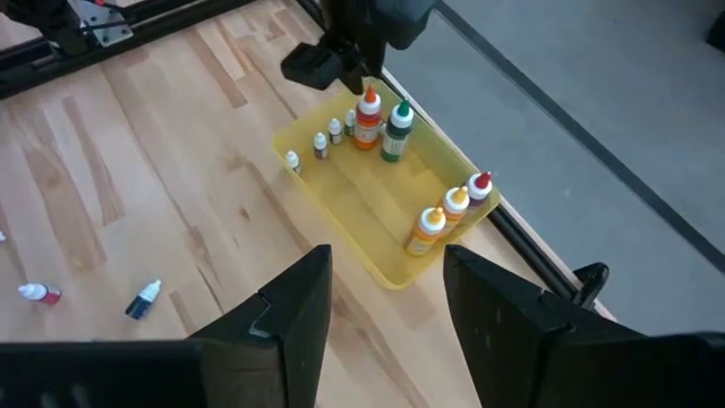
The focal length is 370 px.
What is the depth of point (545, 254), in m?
0.483
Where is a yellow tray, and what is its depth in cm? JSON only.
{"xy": [374, 193], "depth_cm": 52.4}
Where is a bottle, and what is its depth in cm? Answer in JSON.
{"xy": [399, 128], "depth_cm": 47.5}
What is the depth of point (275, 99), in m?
0.584
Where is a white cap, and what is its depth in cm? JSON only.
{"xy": [321, 141], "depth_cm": 51.0}
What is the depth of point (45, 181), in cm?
50.2
